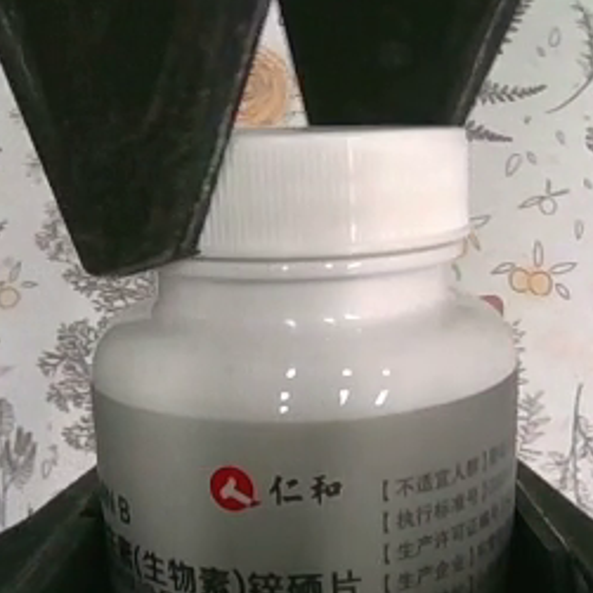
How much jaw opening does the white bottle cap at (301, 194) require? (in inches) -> 0.5 in
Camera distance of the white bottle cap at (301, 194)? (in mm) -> 90 mm
